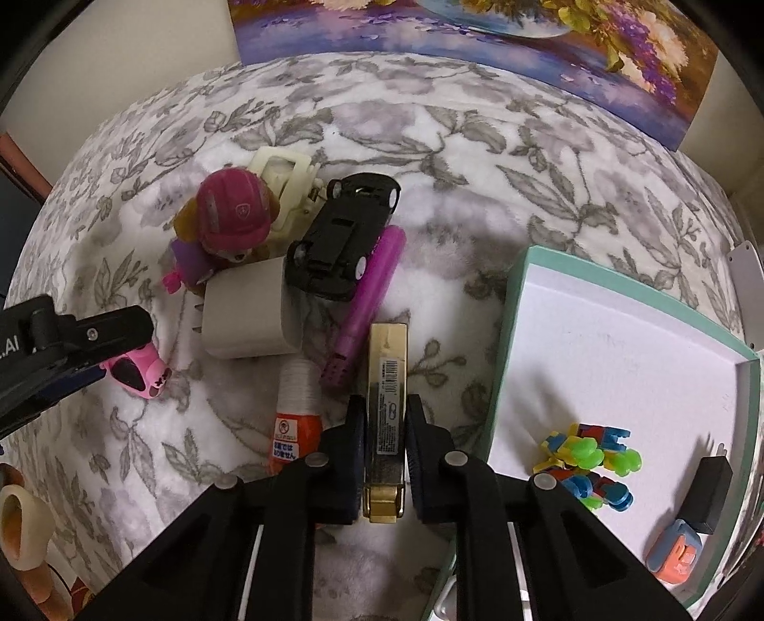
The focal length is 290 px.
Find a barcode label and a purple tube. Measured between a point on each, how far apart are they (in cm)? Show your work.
Barcode label: pixel (387, 363), depth: about 11.1 cm
Purple tube: pixel (368, 295), depth: about 12.0 cm
Gap in the image plane: about 2.8 cm
Depth gap = 12.0 - 11.1 = 0.9 cm
Distance = sqrt(gap in the image plane^2 + depth gap^2) = sqrt(2.8^2 + 0.9^2) = 2.9 cm
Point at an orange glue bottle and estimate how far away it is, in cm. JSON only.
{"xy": [294, 421], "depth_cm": 10.9}
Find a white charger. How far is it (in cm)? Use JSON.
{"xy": [248, 310], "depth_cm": 11.4}
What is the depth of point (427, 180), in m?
0.149
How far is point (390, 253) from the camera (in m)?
0.128
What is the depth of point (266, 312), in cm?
11.3
